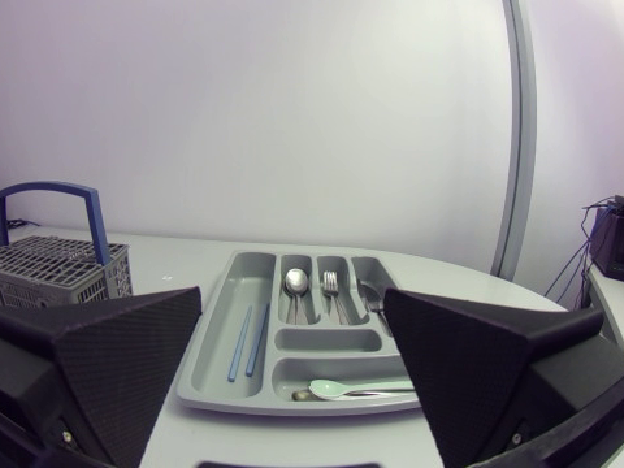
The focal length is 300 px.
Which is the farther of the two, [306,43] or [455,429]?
[306,43]

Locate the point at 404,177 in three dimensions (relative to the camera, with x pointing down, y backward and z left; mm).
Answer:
(-156, -794, -262)

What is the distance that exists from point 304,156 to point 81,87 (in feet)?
2.475

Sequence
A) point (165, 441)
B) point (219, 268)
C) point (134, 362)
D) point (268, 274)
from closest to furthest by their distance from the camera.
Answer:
point (134, 362) < point (165, 441) < point (268, 274) < point (219, 268)

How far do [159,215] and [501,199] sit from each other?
107.1 centimetres

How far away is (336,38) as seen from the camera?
2.195 ft

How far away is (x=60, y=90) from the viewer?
0.617m

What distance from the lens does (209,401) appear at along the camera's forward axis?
0.747 feet

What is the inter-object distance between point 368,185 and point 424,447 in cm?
67.1

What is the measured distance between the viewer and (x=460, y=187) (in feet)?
2.668

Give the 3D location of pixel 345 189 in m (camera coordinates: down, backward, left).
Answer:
(-0.121, -0.791, -0.090)

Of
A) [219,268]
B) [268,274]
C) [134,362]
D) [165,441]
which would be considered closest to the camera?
[134,362]

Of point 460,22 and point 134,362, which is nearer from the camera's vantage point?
point 134,362

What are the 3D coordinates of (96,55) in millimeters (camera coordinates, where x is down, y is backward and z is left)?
(-547, -605, 660)

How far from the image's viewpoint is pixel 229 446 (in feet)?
0.690

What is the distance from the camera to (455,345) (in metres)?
0.073

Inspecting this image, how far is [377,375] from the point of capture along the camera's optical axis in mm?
299

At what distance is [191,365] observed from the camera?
0.264 m

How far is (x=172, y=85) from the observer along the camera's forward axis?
66.9cm

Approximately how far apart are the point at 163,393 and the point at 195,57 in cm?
82.3

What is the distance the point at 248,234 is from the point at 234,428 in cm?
61.1

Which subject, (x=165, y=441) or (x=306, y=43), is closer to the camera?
(x=165, y=441)

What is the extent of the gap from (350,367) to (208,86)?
73.0 centimetres
